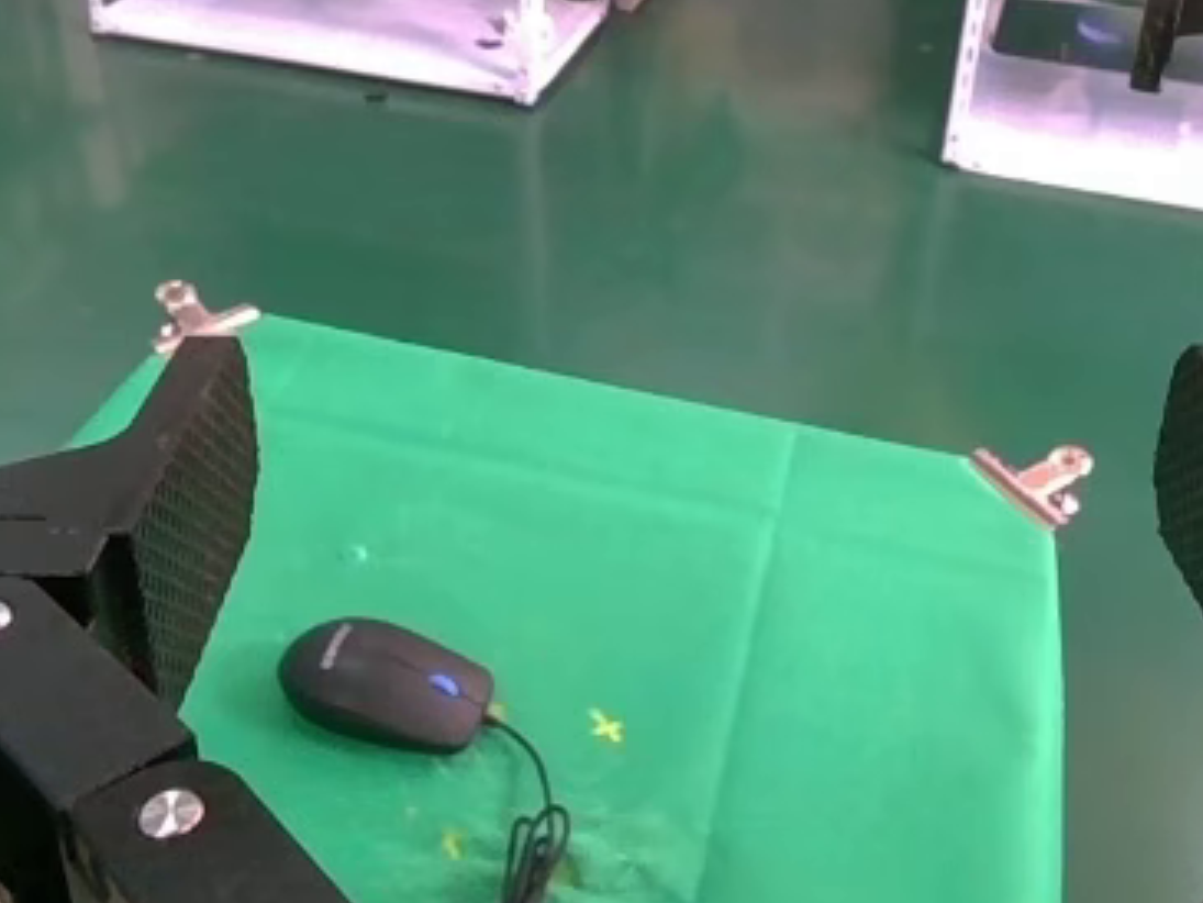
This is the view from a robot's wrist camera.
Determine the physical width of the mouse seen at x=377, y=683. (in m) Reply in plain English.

To fit around the mouse seen at x=377, y=683, the fingers should spread 0.053 m.

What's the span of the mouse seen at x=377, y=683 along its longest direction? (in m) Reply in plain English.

Measured along its longest side, the mouse seen at x=377, y=683 is about 0.099 m.

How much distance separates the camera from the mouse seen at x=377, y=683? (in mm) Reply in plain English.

The depth of the mouse seen at x=377, y=683 is 679 mm.

